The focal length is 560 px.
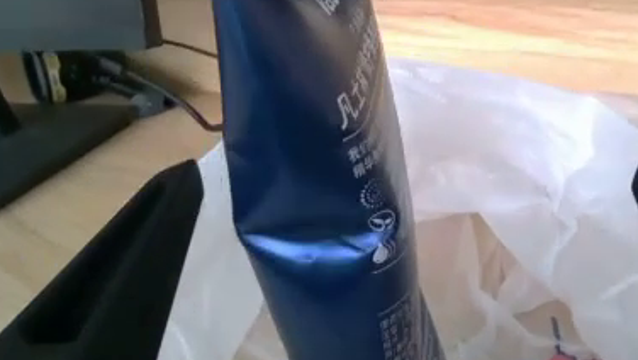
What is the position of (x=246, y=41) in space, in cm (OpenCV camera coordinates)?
(-0.9, -1.8, 7.4)

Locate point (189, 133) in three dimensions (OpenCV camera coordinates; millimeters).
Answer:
(-112, -40, 502)

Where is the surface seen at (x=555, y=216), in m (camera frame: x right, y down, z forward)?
(0.111, 0.017, 0.250)

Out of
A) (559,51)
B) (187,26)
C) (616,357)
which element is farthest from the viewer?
(187,26)

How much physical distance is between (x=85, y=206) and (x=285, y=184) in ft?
1.221

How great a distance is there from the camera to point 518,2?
0.362 metres

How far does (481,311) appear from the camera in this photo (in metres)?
0.260

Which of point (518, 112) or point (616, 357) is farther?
point (518, 112)

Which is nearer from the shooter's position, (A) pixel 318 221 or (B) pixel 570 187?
(A) pixel 318 221

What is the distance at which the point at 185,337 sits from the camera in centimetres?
21.3

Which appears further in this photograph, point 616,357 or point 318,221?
point 616,357

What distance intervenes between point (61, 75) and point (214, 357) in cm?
48.2

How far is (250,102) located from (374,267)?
0.109 feet

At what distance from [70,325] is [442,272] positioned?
22.0 cm

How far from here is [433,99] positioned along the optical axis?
25.5 centimetres

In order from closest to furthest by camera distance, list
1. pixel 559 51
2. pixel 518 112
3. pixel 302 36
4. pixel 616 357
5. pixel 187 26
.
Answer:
1. pixel 302 36
2. pixel 616 357
3. pixel 518 112
4. pixel 559 51
5. pixel 187 26

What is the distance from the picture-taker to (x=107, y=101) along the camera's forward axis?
590 millimetres

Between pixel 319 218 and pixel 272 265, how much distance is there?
0.012 metres

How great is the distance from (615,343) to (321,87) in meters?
0.207

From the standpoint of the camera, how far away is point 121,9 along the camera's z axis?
38.0cm

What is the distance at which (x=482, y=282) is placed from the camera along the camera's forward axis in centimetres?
26.7

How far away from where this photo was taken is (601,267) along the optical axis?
23.3 centimetres

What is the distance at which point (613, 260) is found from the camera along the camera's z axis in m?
0.230
